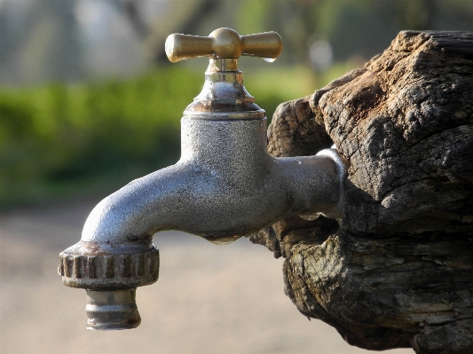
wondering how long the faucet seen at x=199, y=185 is 10.5 cm
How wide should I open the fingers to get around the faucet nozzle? 1.6 cm
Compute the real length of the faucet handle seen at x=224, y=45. 3.5 cm
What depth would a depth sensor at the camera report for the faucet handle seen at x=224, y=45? 30.5 cm
